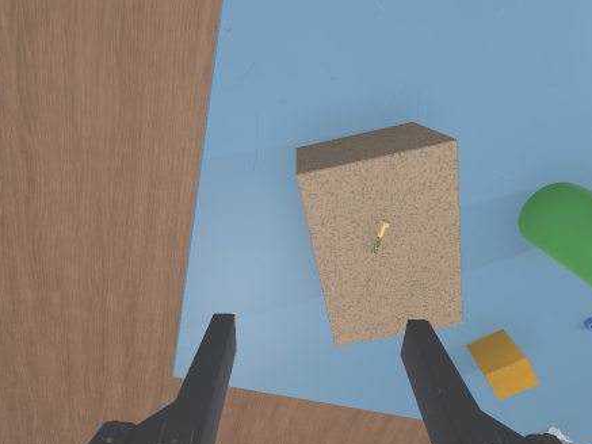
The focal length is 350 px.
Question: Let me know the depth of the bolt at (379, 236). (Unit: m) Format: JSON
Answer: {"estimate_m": 0.238}

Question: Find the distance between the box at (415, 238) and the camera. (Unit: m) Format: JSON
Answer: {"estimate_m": 0.244}

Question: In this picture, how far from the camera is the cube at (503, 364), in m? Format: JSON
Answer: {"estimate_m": 0.357}

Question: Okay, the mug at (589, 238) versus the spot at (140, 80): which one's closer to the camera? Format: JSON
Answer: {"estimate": "mug at (589, 238)"}

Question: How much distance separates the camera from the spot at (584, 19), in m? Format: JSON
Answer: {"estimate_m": 0.276}

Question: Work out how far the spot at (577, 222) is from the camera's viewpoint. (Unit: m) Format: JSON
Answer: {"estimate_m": 0.274}

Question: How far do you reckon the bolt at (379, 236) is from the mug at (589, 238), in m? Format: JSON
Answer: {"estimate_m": 0.163}

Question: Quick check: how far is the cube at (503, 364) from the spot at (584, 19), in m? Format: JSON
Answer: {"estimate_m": 0.317}

